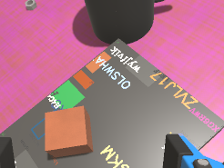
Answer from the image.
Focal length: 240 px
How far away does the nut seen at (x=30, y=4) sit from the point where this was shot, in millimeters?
I'd estimate 398 mm.
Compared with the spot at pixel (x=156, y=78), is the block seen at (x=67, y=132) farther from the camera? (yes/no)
No.
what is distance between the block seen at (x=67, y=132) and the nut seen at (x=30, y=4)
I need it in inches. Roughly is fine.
Just about 10 in.
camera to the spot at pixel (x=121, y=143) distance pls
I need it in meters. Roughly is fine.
0.24 m.
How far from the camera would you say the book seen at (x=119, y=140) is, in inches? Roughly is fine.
That's 10 in.
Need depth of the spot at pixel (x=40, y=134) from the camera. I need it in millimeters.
258 mm from the camera.
